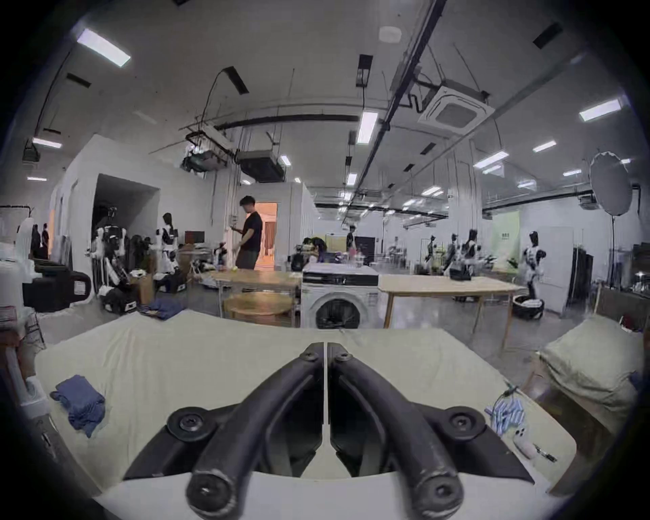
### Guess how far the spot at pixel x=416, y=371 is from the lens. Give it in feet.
2 ft.

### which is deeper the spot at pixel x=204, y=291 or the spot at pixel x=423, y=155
The spot at pixel x=423, y=155.

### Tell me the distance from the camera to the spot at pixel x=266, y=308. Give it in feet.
6 ft.

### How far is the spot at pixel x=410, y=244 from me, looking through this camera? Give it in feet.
23 ft.

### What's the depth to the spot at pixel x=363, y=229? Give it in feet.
24 ft.

